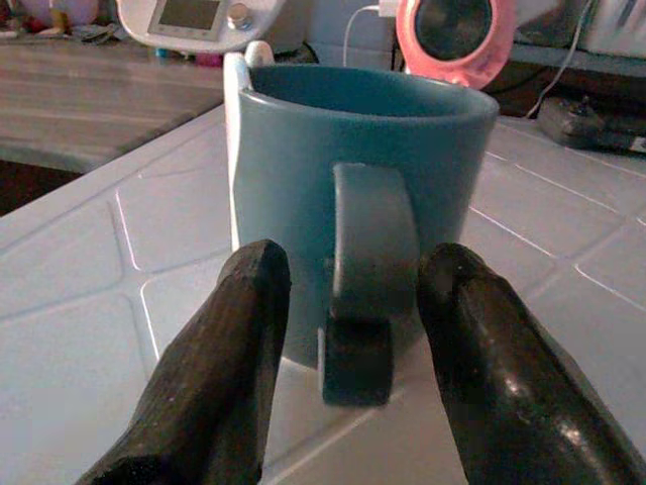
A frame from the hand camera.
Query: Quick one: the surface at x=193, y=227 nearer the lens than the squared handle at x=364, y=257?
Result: No
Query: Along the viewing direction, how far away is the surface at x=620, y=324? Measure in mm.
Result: ~172 millimetres
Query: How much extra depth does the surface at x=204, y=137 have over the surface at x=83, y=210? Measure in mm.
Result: ~118 millimetres
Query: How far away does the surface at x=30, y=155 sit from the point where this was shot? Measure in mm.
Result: ~309 millimetres
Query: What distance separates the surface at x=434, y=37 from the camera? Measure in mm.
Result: ~474 millimetres
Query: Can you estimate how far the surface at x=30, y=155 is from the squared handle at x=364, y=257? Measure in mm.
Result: ~329 millimetres
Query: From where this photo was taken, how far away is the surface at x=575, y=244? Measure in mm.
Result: ~229 millimetres
